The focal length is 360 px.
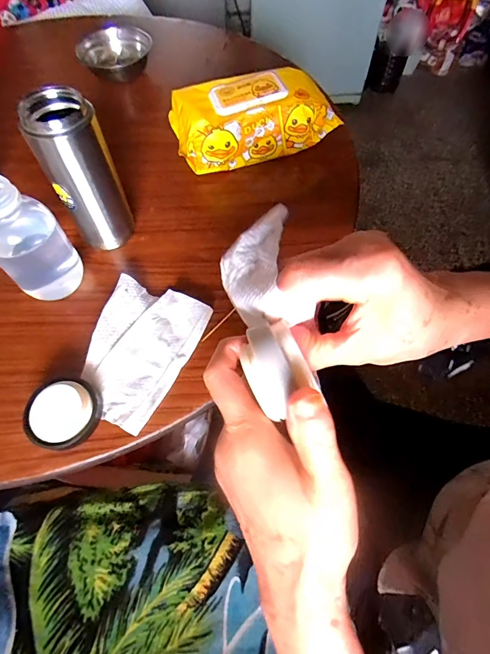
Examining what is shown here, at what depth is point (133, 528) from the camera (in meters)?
0.532

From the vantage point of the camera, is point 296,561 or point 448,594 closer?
point 296,561

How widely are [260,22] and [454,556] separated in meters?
2.441

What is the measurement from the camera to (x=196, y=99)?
0.474 m

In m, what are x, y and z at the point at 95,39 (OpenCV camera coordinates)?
(-0.248, -0.477, 0.603)

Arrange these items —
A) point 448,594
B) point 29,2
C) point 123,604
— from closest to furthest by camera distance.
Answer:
point 448,594
point 123,604
point 29,2

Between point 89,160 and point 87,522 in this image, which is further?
point 87,522

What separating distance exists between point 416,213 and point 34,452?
1.576 metres

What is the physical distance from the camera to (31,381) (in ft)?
1.169

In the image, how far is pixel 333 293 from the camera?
0.201m

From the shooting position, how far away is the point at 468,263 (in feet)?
4.487

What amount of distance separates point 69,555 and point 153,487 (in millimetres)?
140

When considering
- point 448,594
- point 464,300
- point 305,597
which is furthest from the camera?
point 448,594

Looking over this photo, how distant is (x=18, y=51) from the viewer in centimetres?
78.4

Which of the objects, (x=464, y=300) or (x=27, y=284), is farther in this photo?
(x=27, y=284)

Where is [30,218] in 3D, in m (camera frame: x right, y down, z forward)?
(-0.203, -0.103, 0.344)

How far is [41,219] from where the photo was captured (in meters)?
0.350

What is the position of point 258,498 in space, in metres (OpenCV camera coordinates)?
(0.007, 0.095, 0.201)

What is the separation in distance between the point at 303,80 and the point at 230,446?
1.621ft

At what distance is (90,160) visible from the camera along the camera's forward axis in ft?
1.161

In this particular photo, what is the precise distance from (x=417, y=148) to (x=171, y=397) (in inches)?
69.69

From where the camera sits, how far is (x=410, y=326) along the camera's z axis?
8.38 inches

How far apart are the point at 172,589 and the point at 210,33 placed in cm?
90.8
